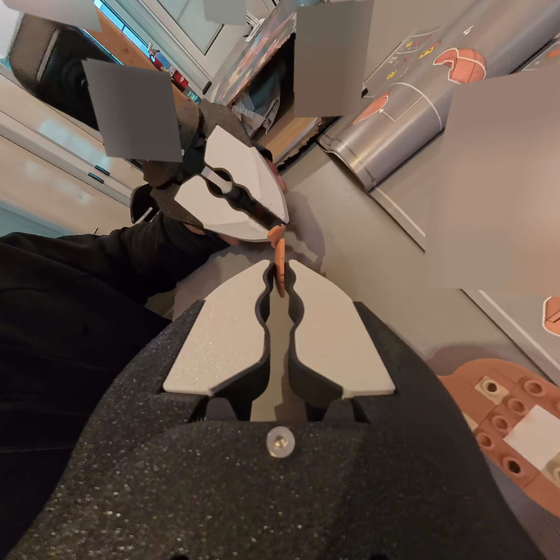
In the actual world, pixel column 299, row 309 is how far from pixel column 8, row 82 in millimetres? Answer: approximately 4671 millimeters
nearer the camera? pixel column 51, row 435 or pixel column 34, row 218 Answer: pixel column 51, row 435
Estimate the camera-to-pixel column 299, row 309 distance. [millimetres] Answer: approximately 95 millimeters
